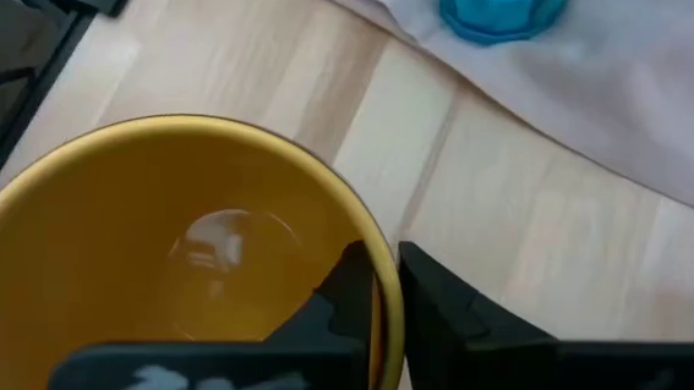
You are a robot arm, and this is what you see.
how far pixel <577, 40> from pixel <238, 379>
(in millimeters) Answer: 193 millimeters.
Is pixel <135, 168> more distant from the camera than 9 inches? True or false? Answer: False.
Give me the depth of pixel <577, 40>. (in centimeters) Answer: 17.0 centimeters.
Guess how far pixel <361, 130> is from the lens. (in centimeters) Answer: 20.0 centimeters.
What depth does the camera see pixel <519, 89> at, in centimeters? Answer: 17.9 centimeters.
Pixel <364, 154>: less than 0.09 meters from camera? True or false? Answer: False.
